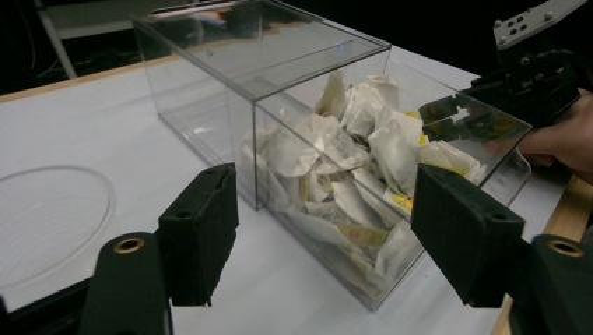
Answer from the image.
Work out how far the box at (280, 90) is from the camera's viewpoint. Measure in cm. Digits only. 20.1
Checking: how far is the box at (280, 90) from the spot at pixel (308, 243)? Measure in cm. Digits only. 11.7
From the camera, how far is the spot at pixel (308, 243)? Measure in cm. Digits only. 23.5
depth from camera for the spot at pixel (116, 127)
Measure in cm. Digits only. 33.7
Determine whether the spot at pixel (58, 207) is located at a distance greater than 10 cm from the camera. yes
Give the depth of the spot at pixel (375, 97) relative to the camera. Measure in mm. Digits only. 278
